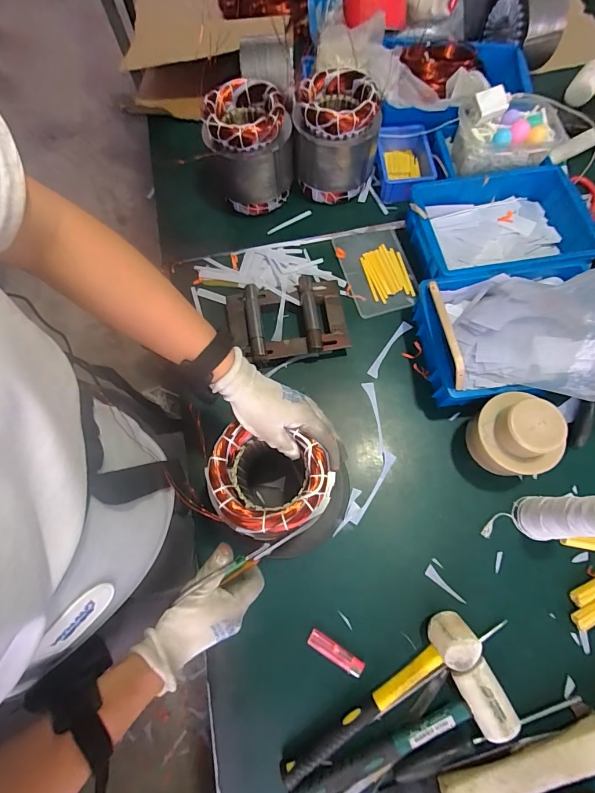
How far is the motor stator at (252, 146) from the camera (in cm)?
67.6
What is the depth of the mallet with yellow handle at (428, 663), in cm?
45.4
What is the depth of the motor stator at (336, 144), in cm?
68.7
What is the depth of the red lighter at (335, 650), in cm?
49.6
